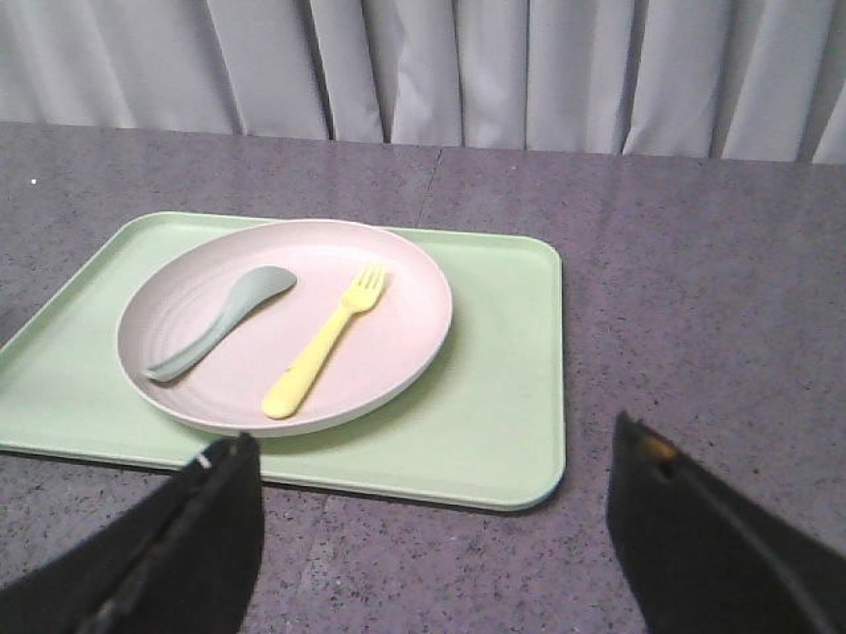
The forward distance from the fingertips along the gripper's axis to the fork at column 283, row 399 is 26.4 cm.
Seen from the wrist camera, the light-green tray at column 471, row 436 is offset from the fingertips by 2.7 cm to the right.
Laterally, the plate at column 391, row 342 lies away from the gripper tips by 2.4 cm to the left.
Compared with the fingertips, the fork at column 283, row 399 sits off to the side by 9.0 cm to the left.
The plate at column 391, row 342 sits 45.9 cm from the camera.
